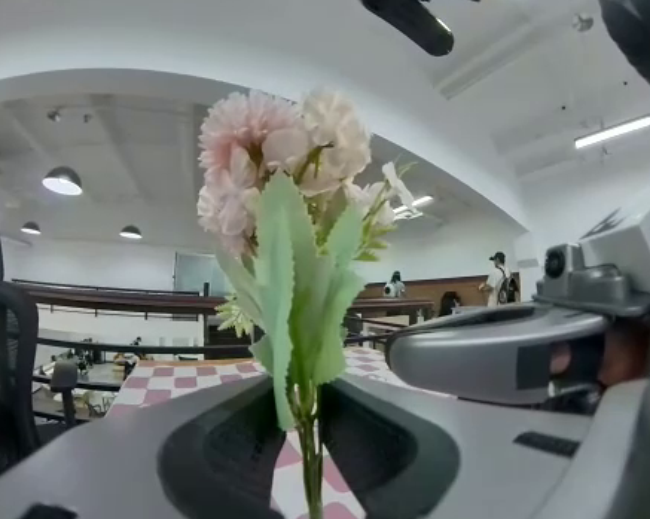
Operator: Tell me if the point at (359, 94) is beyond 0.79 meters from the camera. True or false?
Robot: true
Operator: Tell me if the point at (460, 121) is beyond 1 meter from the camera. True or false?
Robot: true
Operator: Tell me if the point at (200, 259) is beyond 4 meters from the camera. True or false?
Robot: true
